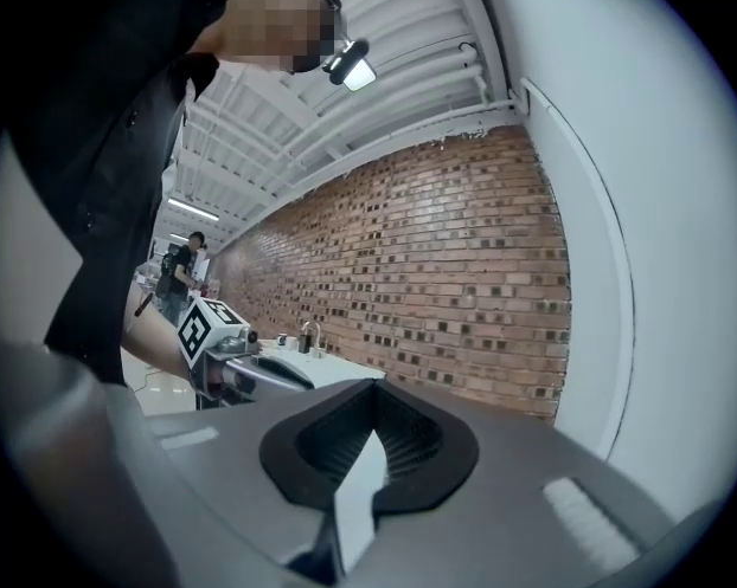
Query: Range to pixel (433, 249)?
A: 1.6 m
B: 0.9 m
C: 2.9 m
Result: B
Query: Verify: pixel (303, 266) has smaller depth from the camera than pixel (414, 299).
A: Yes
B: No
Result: B
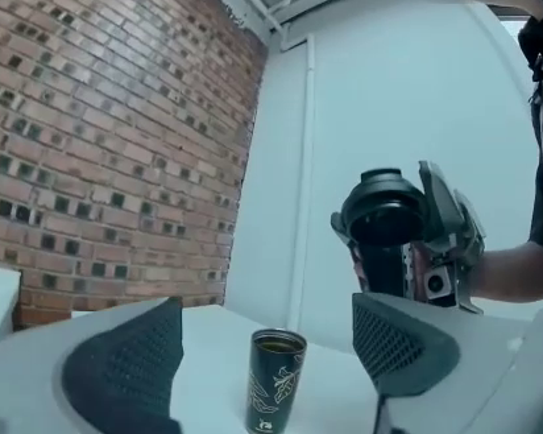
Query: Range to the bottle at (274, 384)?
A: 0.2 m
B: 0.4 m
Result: A
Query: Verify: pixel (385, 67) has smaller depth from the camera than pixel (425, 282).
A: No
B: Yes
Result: A
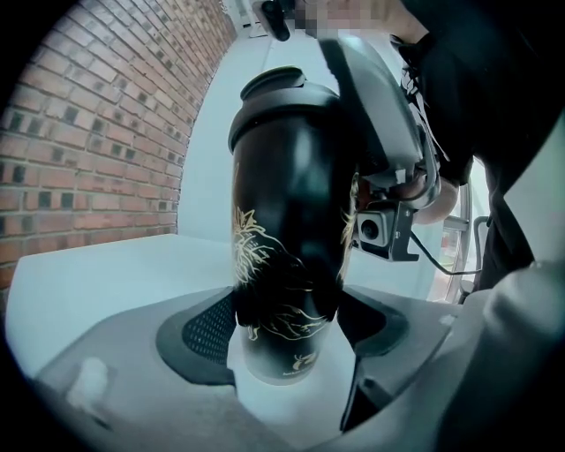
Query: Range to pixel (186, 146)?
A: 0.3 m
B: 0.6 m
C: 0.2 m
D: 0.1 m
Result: B
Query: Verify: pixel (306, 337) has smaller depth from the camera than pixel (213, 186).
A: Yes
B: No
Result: A
